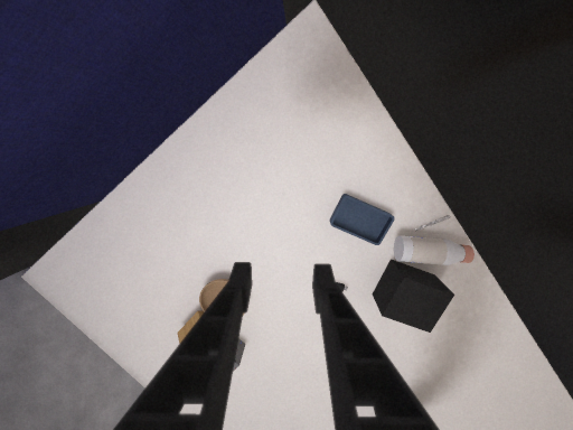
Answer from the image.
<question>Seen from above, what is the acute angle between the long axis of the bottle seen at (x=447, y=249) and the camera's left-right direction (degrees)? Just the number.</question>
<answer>4</answer>
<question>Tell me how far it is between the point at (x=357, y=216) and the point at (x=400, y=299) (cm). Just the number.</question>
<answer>15.1</answer>
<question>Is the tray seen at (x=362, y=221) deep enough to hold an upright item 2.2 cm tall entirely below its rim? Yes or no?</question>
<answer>No</answer>
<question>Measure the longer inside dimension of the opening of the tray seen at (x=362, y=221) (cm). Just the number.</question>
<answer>8.7</answer>
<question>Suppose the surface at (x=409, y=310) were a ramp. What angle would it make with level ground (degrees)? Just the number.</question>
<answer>0</answer>
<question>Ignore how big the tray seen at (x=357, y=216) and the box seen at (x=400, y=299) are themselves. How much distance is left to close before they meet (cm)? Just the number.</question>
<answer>4.4</answer>
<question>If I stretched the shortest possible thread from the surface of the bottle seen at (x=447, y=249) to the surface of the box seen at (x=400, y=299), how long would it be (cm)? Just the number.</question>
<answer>0.9</answer>
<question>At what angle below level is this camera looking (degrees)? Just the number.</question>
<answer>73</answer>
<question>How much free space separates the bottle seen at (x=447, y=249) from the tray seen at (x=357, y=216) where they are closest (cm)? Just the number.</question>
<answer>2.2</answer>
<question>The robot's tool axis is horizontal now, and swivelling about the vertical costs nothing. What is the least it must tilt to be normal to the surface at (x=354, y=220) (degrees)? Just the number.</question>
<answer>90</answer>
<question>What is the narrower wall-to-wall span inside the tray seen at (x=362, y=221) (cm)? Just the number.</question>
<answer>5.1</answer>
